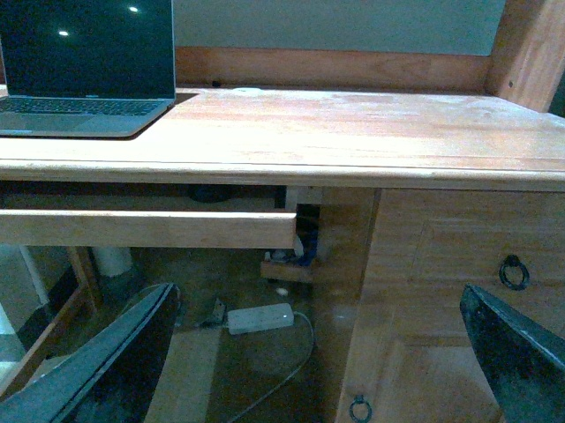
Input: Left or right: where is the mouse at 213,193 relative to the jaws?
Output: Left.
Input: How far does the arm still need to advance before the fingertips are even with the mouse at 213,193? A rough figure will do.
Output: 0.28 meters.
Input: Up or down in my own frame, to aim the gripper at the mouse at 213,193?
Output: Down.
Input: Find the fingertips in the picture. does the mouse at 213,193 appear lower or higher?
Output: Higher.
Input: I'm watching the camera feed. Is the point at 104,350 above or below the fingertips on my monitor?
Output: Below.
